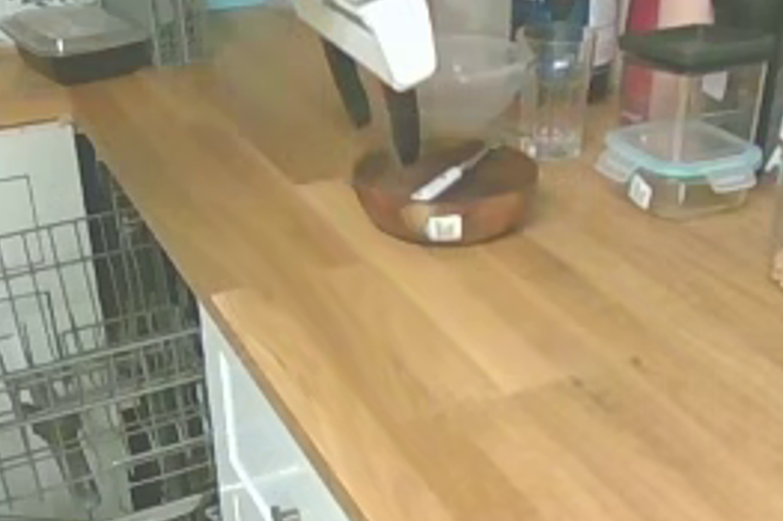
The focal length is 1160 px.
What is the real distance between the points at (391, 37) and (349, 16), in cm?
7.3
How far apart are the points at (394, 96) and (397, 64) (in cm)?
6.3
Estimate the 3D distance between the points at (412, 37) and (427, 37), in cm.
1.3
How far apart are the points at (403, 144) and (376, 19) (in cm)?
14.6
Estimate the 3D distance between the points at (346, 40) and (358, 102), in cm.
10.4
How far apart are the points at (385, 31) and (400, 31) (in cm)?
1.2
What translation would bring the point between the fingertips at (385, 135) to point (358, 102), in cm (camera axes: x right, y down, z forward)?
-2.5, -3.2, 1.5
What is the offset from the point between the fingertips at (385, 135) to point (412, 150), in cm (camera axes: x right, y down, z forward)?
2.5, 1.9, -3.8
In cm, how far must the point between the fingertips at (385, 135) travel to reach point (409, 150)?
5.0
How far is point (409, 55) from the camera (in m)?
0.895
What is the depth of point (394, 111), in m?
0.967
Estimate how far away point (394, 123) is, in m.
0.978
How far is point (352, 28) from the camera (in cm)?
93.7
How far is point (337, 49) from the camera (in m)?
1.022
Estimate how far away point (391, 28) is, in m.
0.880
